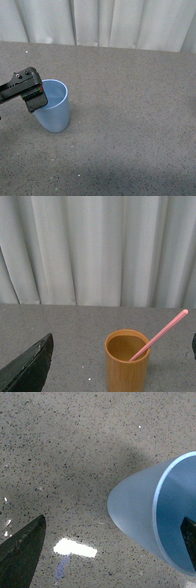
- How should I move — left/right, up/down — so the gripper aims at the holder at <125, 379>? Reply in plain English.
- Shift it 27 mm to the right and 198 mm down.
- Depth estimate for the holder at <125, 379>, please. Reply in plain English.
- 295 mm.
